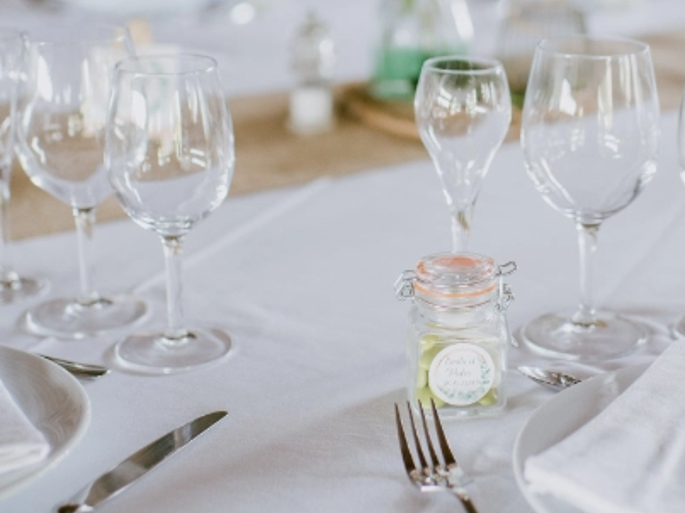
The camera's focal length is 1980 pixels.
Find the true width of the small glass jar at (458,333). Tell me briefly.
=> Measured across, the small glass jar at (458,333) comes to 0.06m.
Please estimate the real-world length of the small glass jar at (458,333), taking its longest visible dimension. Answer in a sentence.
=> The true length of the small glass jar at (458,333), not its pixel size, is 0.10m.
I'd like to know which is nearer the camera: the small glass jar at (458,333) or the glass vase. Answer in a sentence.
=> The nearer to the camera, of the small glass jar at (458,333) and the glass vase, is the small glass jar.
